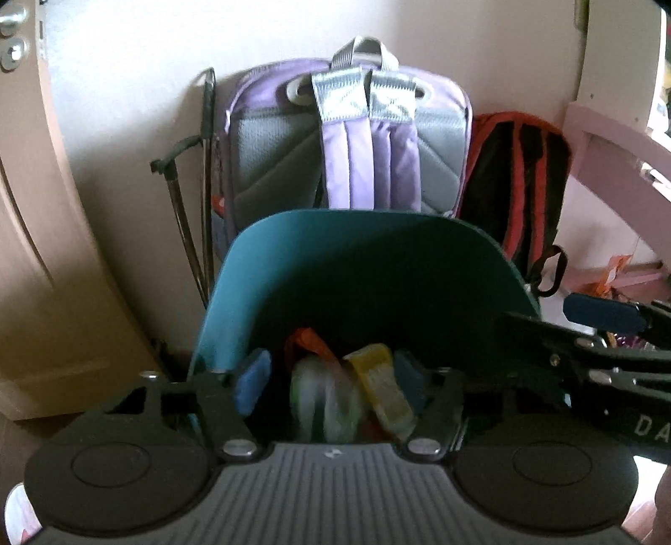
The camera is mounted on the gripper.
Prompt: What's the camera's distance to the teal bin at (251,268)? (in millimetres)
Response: 260mm or so.

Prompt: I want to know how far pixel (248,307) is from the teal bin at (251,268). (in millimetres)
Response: About 34mm apart.

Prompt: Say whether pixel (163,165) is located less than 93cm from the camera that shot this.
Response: yes

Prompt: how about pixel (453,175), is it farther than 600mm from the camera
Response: no

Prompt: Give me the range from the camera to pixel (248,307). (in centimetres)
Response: Depth: 26.4cm.

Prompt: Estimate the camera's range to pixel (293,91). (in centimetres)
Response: The camera is 26.0cm from pixel (293,91).

